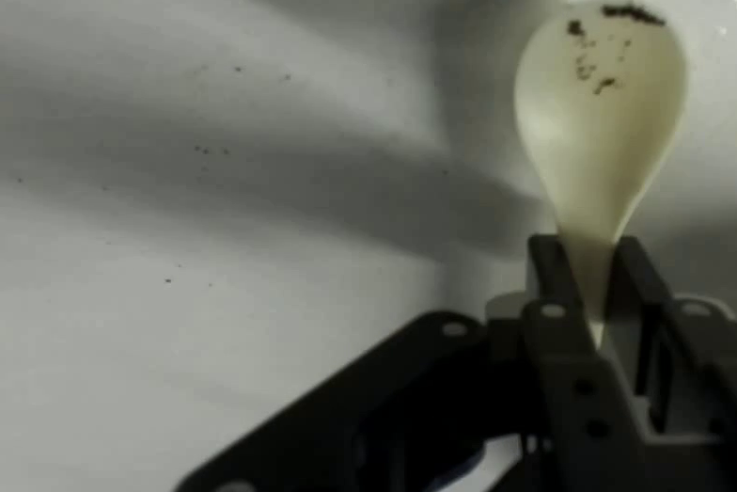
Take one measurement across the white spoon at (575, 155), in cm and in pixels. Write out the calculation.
Physical size ~ 3.1 cm
Endpoints: (519, 135), (649, 183)
Size in the image = sqrt((649 - 519)**2 + (183 - 135)**2) = 139 px
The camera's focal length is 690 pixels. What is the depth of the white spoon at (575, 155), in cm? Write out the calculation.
Distance = focal length * physical size / size in the image = 690 * 3.1 / 139 = 15.4 cm
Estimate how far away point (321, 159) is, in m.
0.177
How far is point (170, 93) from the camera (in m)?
0.166
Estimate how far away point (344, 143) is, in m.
0.173
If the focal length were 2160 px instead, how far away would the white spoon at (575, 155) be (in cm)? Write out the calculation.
Distance = focal length * physical size / size in the image = 2160 * 3.1 / 139 = 48.2 cm
